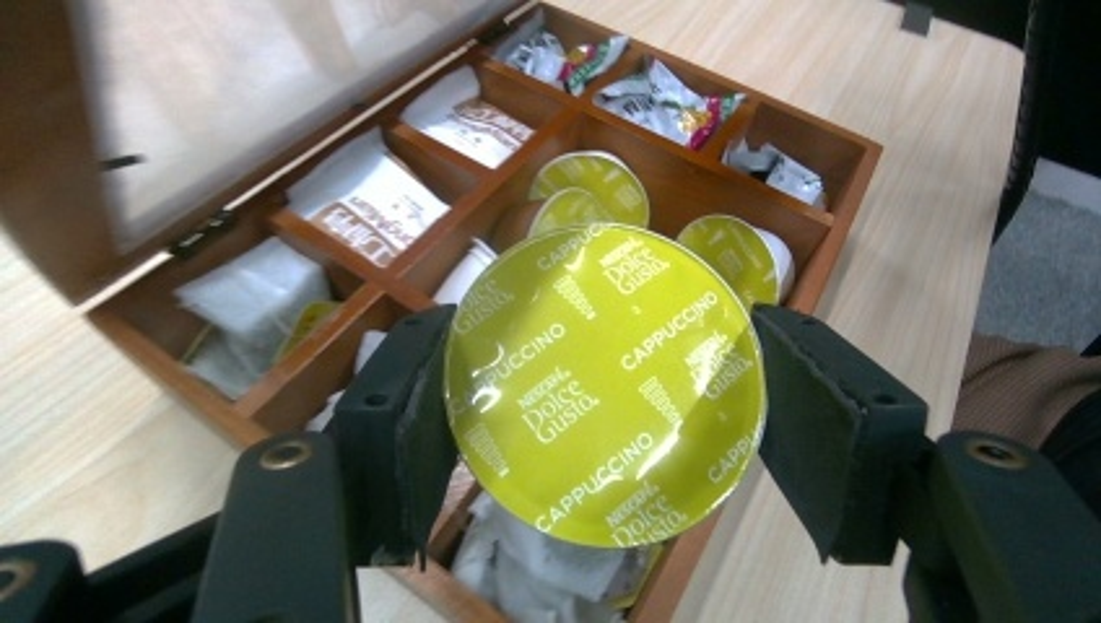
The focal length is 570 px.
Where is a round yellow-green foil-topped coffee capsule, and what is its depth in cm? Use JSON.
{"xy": [606, 372], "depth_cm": 8.1}
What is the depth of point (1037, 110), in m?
0.281
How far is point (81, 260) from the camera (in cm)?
15.4
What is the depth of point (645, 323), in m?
0.084
